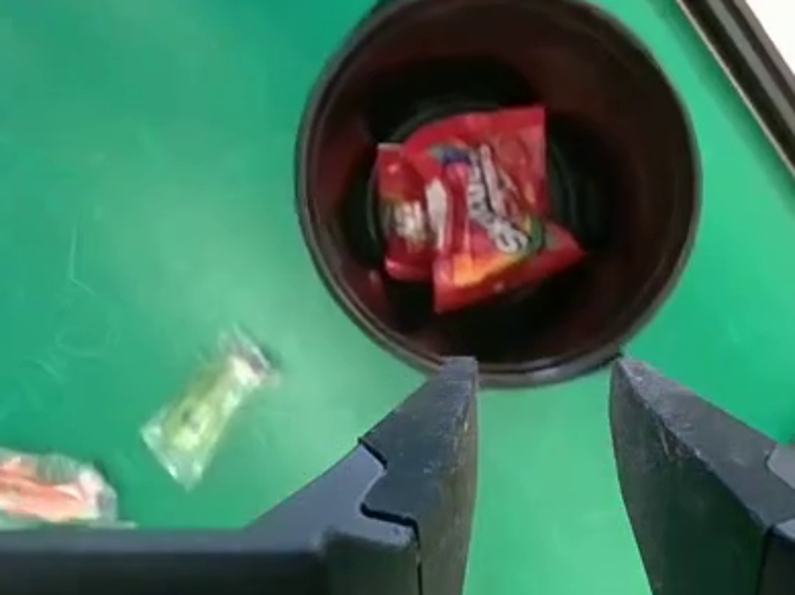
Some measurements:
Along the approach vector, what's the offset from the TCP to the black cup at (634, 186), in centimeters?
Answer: About 19.2 cm
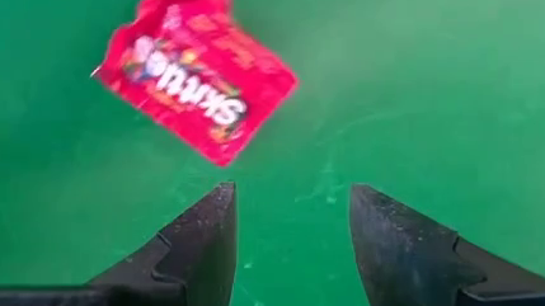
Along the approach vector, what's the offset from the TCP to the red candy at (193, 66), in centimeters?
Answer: About 8.8 cm
